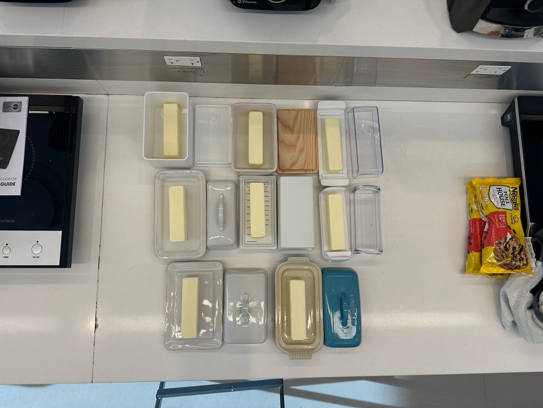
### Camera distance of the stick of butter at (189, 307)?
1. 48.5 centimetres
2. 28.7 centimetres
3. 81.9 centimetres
3. 81.9 centimetres

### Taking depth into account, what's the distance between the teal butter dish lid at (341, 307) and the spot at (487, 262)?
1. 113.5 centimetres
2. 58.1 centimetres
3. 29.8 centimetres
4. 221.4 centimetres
3. 29.8 centimetres

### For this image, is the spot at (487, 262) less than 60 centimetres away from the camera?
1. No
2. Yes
1. No

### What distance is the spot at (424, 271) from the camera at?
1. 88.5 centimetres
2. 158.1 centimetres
1. 88.5 centimetres

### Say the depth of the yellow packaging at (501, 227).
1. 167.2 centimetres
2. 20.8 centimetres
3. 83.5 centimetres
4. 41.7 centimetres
3. 83.5 centimetres

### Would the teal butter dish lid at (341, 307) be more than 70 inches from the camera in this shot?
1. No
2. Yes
1. No

